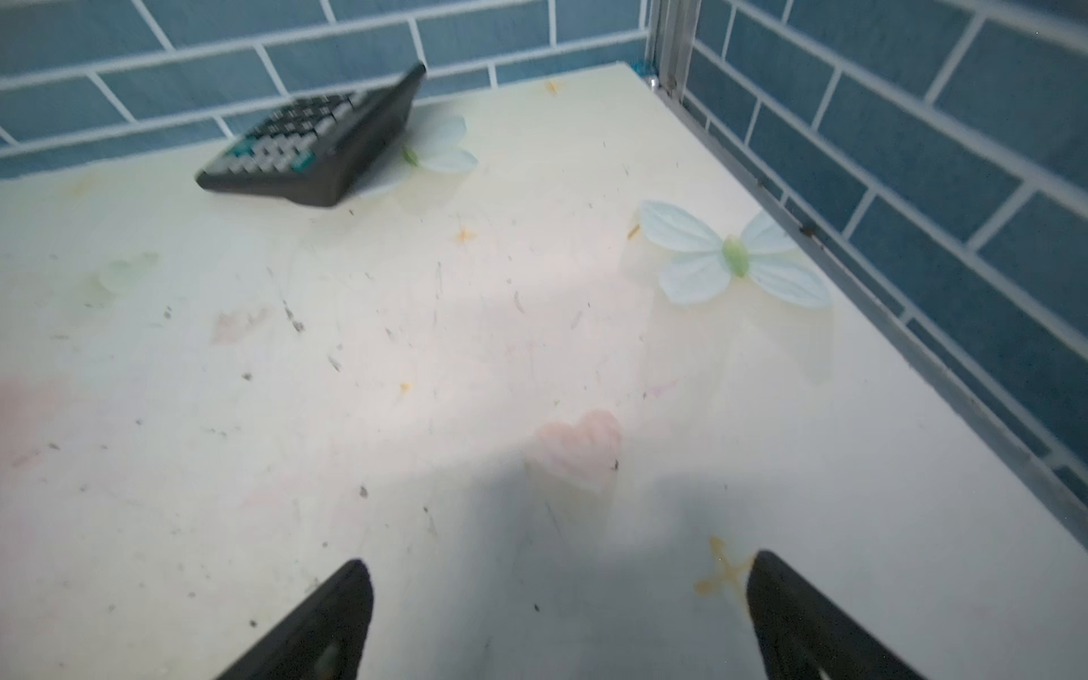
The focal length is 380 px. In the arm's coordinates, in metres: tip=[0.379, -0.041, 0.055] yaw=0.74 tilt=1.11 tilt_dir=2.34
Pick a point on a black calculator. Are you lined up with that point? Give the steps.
Black calculator: at (311, 147)
Going straight down, the gripper lands at: (558, 595)
Error right in the picture: about -0.166 m
Error up in the picture: about 0.242 m
Picture right, in the arm's axes = (cos(yaw), sin(yaw)) = (cos(0.74), sin(0.74)) = (0.738, 0.674)
Picture up, in the arm's axes = (-sin(yaw), cos(yaw)) = (-0.674, 0.738)
Move = error right * picture right + error up * picture up = -0.166 * (0.738, 0.674) + 0.242 * (-0.674, 0.738) = (-0.286, 0.067) m
New position = tip + move = (0.379, -0.041) + (-0.286, 0.067) = (0.093, 0.026) m
Length of the move = sqrt((-0.286)^2 + 0.067^2) = 0.294 m
Lined up (within 0.02 m)? 0.294 >= 0.02, so no
